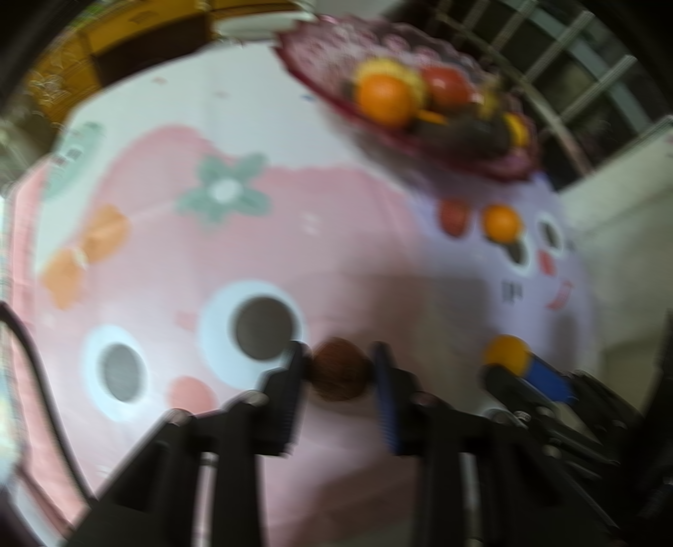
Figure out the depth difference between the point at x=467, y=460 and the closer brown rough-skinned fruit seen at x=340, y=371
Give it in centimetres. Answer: About 3.4 cm
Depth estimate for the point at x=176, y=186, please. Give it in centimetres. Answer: About 16.3 cm
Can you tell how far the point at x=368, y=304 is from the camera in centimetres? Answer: About 17.3 cm
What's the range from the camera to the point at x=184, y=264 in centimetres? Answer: About 15.3 cm
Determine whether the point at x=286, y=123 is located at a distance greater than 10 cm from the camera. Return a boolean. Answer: True
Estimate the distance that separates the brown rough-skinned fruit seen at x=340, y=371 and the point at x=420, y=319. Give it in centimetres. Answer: About 9.4 cm
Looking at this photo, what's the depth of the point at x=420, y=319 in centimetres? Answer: About 17.8 cm
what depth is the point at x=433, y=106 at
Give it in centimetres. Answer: About 20.3 cm
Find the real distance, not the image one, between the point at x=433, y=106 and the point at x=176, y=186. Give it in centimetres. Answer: About 25.0 cm
